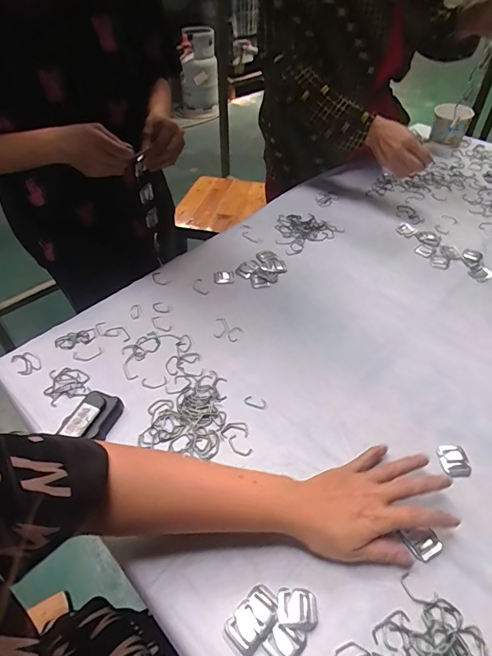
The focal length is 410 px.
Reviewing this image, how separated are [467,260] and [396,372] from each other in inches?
12.64

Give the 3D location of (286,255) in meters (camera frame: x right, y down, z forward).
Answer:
(0.074, -0.135, 0.753)

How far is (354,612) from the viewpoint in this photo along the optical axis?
37.7 cm

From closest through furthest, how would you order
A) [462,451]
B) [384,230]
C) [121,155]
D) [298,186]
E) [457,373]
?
[462,451], [457,373], [121,155], [384,230], [298,186]

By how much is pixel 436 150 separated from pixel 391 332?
0.726 meters

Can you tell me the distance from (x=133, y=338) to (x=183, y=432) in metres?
0.178

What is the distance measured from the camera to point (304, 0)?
0.750 meters

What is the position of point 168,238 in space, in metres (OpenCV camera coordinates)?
(-0.217, -0.248, 1.118)

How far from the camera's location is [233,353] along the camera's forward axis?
0.587 m

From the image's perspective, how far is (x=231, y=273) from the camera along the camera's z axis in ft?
2.325

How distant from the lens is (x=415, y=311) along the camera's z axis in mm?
654

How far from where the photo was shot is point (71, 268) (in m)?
0.860

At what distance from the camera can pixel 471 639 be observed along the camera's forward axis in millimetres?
362

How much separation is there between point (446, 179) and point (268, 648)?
993 millimetres

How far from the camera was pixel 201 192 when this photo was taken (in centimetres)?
129.5

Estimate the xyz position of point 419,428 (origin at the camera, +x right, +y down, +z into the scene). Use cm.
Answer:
(21.2, 12.3, 50.6)

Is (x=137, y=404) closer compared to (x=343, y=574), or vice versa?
(x=343, y=574)

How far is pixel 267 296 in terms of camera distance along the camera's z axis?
0.677m

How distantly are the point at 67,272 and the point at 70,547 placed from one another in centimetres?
73.1

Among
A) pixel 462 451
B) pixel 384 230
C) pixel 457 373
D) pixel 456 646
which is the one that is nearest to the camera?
pixel 456 646

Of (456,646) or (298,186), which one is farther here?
(298,186)

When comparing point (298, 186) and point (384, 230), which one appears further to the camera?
point (298, 186)

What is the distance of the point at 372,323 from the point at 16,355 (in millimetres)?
529
